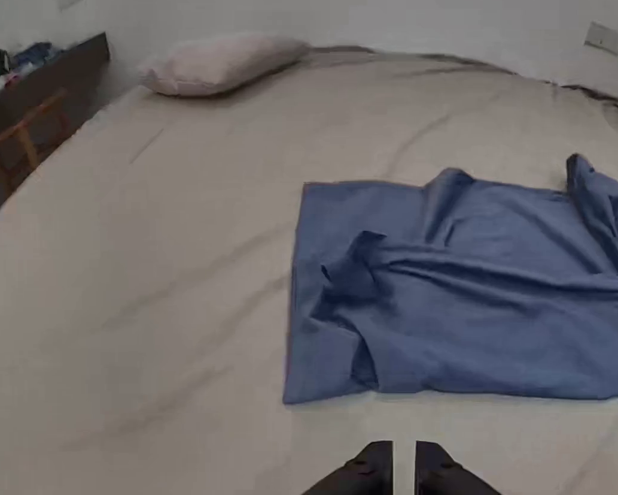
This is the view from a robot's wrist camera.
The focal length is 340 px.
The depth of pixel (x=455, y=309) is 309 millimetres.
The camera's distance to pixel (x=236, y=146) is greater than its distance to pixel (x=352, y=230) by 203 millimetres.
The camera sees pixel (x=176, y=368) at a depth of 301 millimetres.
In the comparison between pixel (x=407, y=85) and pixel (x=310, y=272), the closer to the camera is pixel (x=310, y=272).
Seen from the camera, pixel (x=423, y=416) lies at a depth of 241 millimetres.
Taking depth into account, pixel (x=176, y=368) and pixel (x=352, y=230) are 248 millimetres apart.
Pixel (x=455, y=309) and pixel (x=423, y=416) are 117 millimetres apart.
